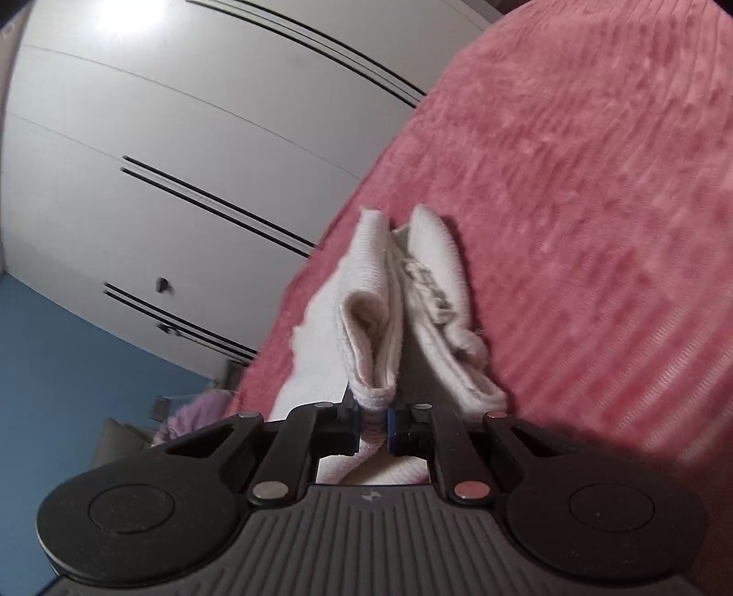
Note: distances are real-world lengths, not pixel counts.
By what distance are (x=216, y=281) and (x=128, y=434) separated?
0.923m

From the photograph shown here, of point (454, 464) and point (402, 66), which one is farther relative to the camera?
point (402, 66)

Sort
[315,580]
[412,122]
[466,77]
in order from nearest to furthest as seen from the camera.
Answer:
[315,580], [466,77], [412,122]

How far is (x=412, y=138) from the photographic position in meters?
0.424

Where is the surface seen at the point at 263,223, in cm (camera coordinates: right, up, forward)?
(-46.6, 37.4, 139.6)

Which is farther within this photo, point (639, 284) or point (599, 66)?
point (599, 66)

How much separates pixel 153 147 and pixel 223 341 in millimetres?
1126

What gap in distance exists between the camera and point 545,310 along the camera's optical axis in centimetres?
14.1

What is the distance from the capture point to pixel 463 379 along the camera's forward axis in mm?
131

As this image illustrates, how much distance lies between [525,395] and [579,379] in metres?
0.028

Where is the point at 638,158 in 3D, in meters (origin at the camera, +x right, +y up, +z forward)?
(0.122, 0.069, 0.108)

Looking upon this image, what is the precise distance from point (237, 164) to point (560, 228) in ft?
4.445

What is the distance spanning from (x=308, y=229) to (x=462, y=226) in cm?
127.2

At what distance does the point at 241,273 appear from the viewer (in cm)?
154.7

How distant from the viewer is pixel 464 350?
0.476 feet

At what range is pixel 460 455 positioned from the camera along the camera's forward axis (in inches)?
2.70

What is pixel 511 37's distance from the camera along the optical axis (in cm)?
24.1

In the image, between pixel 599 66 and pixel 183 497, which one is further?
pixel 599 66

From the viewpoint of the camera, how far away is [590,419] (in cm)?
9.9

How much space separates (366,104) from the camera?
1.097m

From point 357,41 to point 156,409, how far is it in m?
2.111

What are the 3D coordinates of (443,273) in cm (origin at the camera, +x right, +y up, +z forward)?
(4.3, 2.2, 19.9)

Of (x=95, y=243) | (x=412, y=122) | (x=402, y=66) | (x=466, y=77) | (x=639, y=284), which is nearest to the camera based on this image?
(x=639, y=284)
